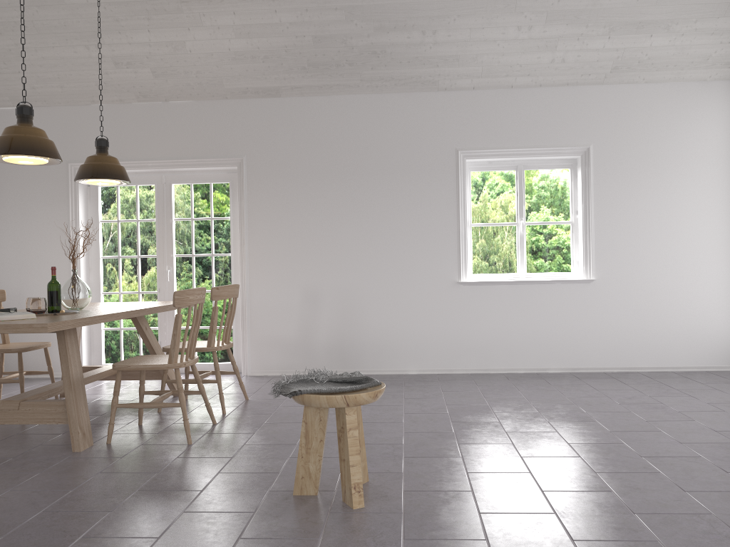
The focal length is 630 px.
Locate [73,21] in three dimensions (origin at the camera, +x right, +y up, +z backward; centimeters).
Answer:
(-248, 214, -537)

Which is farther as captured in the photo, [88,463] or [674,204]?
[674,204]

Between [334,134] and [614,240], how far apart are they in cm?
277

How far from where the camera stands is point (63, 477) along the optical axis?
10.2 ft

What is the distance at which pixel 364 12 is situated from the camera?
206 inches

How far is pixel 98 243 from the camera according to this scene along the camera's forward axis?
20.7 ft

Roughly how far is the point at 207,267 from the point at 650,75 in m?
4.51

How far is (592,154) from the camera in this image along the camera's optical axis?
5.81m

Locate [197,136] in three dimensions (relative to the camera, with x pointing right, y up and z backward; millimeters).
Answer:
(-1605, 1312, -6045)

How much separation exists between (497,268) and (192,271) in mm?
3002

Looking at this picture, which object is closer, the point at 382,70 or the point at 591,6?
the point at 591,6

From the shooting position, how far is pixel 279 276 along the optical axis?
236 inches

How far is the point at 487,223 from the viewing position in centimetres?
607

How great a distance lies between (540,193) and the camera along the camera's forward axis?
6.05 meters

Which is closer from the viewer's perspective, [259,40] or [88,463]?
[88,463]

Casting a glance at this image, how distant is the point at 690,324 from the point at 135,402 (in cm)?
486

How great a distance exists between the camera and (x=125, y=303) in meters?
5.36

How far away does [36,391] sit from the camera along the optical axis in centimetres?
399

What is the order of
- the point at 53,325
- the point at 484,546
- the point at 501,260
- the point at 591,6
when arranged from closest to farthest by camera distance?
the point at 484,546 → the point at 53,325 → the point at 591,6 → the point at 501,260

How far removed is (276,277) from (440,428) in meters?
2.65

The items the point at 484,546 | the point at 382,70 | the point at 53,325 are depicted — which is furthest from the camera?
the point at 382,70

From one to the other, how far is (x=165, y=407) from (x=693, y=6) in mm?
5053

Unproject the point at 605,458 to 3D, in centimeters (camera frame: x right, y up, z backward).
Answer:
(123, -94, -323)
